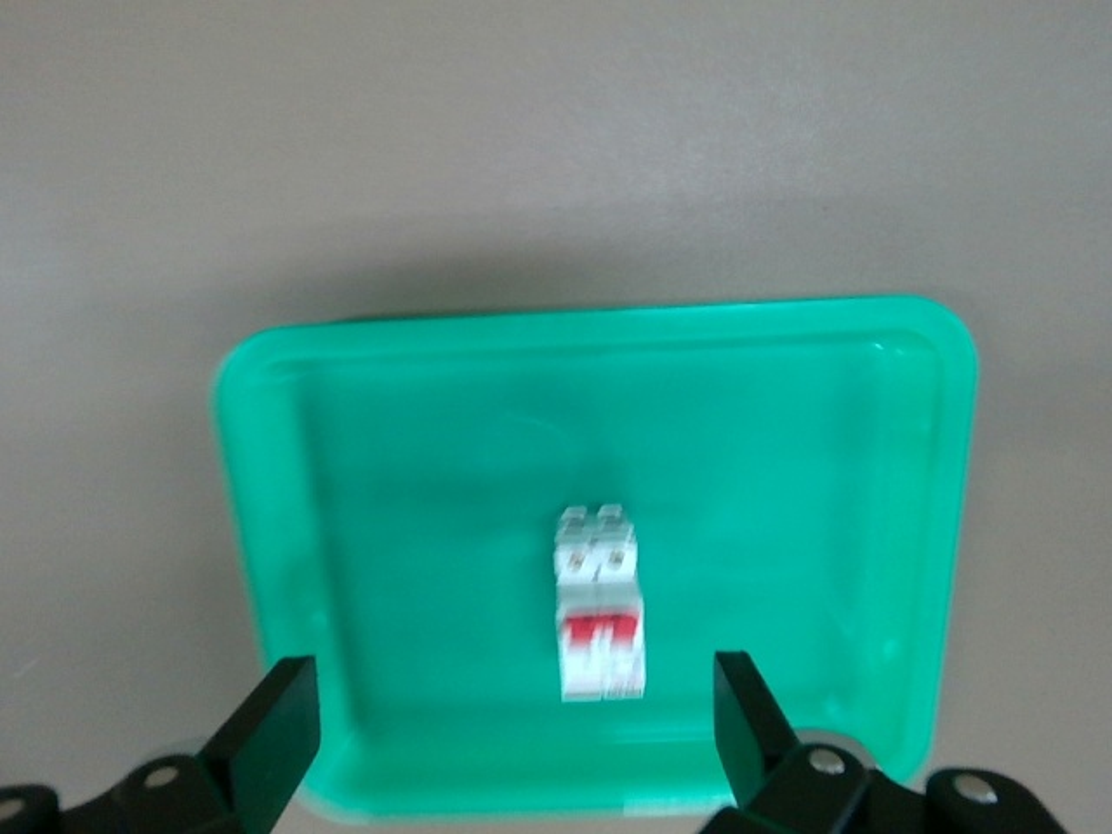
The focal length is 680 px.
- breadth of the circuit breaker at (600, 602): 3.6 cm
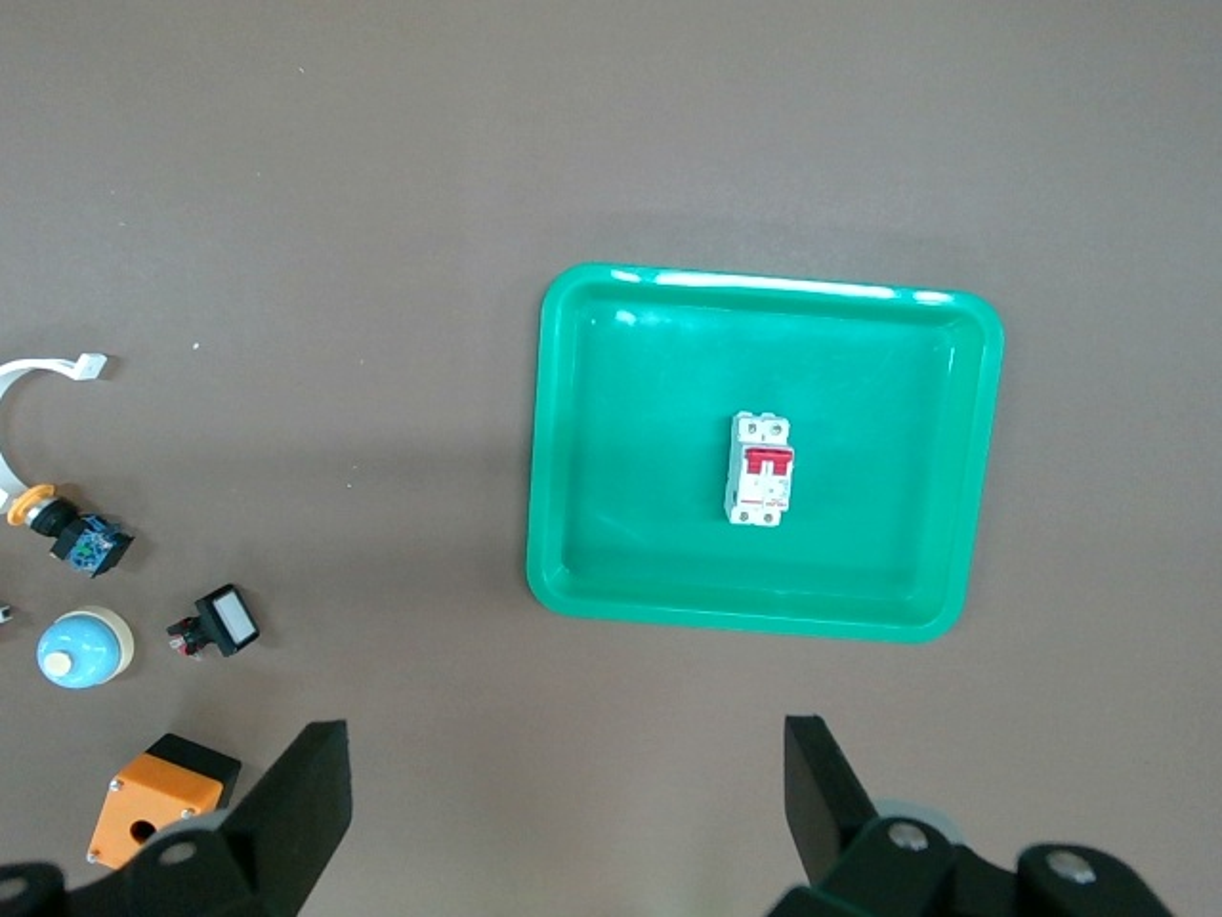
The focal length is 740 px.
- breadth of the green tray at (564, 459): 33.2 cm
